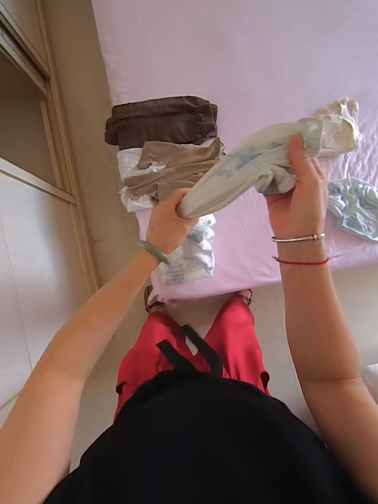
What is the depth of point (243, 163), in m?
0.283
